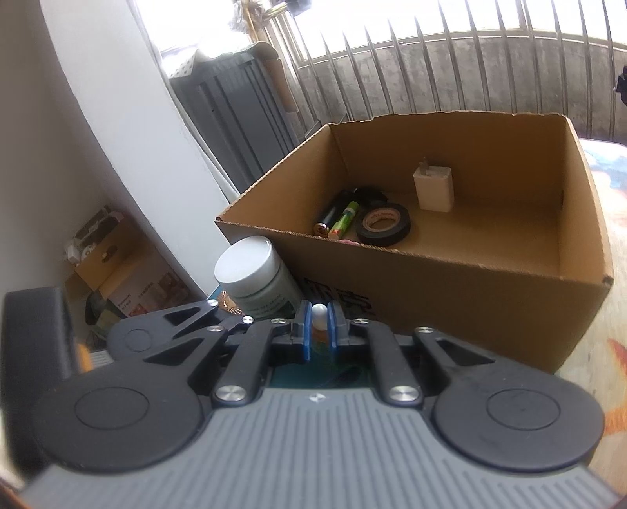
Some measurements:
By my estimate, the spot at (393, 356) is 78 millimetres from the camera.
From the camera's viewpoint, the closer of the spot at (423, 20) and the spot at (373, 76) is the spot at (423, 20).
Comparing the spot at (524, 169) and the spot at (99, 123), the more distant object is the spot at (99, 123).
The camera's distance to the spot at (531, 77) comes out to 955 millimetres.
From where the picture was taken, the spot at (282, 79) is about 1216 millimetres away.
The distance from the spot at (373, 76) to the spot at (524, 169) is 1821 millimetres.
